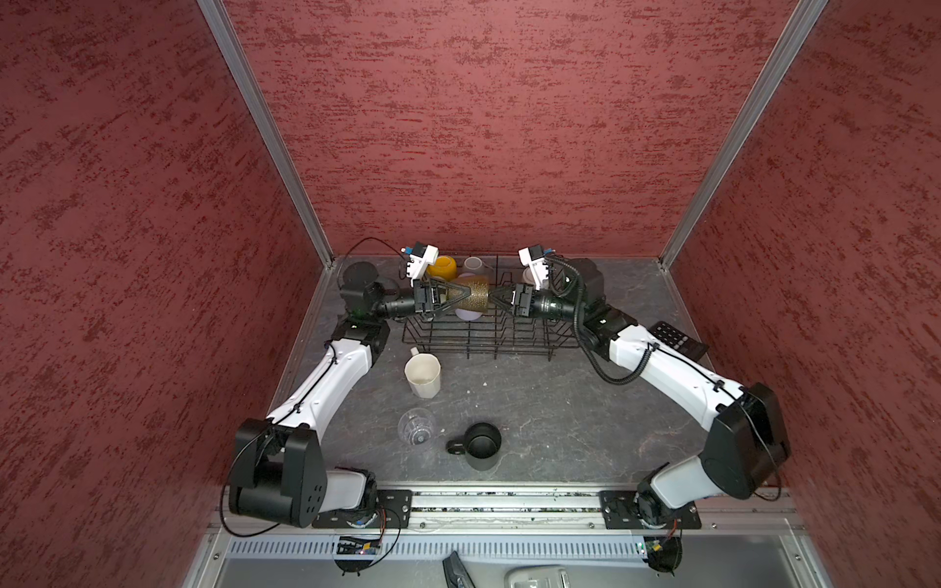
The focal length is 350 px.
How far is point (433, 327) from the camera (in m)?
1.037
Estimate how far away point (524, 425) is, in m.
0.875
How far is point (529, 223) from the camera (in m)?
1.161
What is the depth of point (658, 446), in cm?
84.6
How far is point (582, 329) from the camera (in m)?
0.616
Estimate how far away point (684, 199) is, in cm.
109.8
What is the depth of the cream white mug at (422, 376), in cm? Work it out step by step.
Real size ≈ 10.7 cm
Edge pixels: (422, 353), (422, 398)
Size in the image = 398 - 353 = 45 px
Distance = focal length · real size / size in the image = 350 · 10.7 / 45 = 83.2 cm
